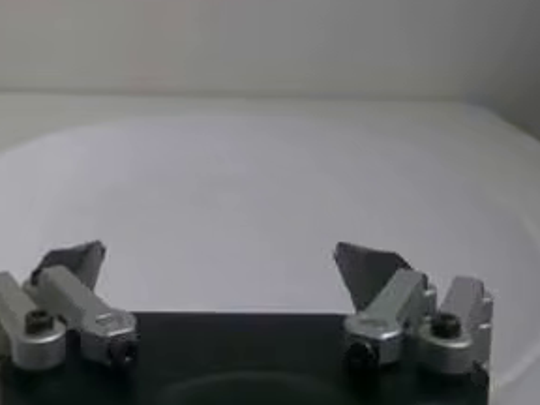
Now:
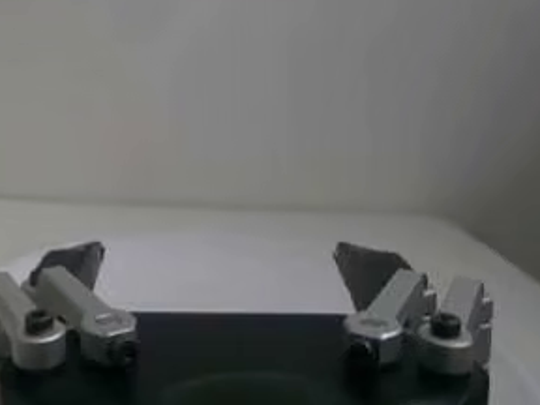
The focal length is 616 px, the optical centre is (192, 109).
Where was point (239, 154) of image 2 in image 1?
[262, 42]
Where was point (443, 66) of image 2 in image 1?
out of view
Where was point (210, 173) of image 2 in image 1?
[233, 61]
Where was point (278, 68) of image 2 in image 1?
out of view
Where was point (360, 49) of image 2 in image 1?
out of view
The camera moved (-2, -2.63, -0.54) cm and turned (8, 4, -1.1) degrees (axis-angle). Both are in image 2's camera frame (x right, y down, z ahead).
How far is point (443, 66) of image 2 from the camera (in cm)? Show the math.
In image 1: out of view, so can't triangulate
Depth ≈ 62.4 cm
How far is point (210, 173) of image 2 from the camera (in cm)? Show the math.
In image 1: (233, 61)
Lens distortion: small
With the camera's turn undone = (233, 61) rotated by (-8, -4, 1.1) degrees = (190, 148)
Disparity in y = 148 − 173 = -25 px
Pixels from centre = 148 − 109 = 39 px
Depth = (focal length × move down − pixels from centre × move ahead) / disparity = (616 × (-2.63) − 39 × (-0.54)) / (-25) = (-1620.08 − (-21.06)) / (-25) = -1599.02 / (-25) = 64.0 cm
